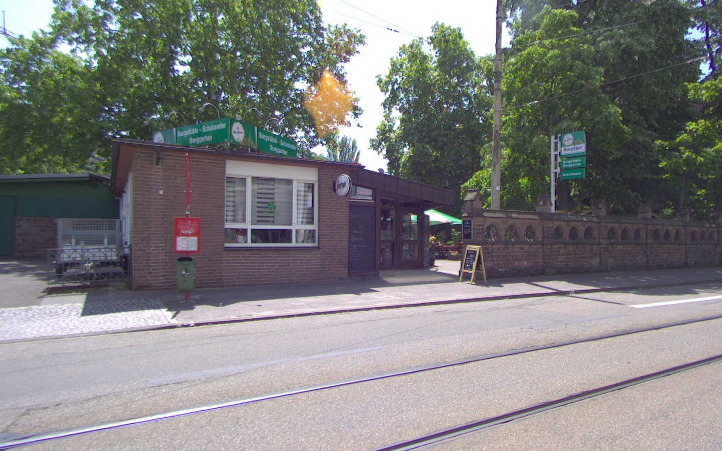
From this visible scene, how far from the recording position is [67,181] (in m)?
21.5

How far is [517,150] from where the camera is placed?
18.5 m

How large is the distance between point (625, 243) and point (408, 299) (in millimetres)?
13934

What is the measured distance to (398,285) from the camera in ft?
38.3

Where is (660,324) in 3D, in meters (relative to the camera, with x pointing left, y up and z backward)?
(-5.15, -1.64, -7.52)

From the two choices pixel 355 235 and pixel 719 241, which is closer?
pixel 355 235

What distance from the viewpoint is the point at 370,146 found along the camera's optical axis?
4843 centimetres

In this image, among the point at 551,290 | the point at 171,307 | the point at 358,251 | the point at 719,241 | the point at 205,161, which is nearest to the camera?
the point at 171,307

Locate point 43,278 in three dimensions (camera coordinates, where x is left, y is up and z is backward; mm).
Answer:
(8362, -1355, -11589)

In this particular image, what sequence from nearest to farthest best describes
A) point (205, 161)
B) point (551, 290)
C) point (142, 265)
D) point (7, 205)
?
1. point (142, 265)
2. point (205, 161)
3. point (551, 290)
4. point (7, 205)

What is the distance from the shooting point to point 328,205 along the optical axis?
12938mm

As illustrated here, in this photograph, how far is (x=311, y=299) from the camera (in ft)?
31.1

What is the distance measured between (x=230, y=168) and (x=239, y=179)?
0.52 m

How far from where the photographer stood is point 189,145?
35.3 ft

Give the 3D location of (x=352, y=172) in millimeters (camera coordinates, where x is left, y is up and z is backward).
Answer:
(287, 1582, -13770)

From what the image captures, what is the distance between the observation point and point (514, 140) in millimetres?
17946

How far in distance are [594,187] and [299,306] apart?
2958 centimetres

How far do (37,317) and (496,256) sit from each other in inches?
497

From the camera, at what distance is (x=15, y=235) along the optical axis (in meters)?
20.3

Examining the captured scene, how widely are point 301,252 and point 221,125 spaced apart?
3899mm

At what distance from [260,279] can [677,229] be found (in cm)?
2034

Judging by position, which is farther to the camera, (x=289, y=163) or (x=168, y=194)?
(x=289, y=163)
